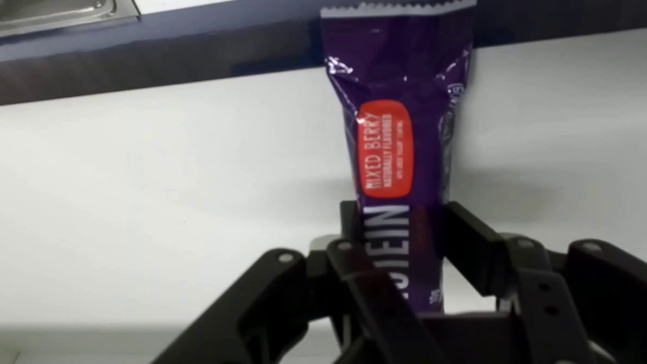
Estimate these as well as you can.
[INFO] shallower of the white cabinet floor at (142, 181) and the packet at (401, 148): the packet
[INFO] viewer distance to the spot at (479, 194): 0.192 m
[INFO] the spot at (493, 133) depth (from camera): 0.165 m
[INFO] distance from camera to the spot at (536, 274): 0.103 m
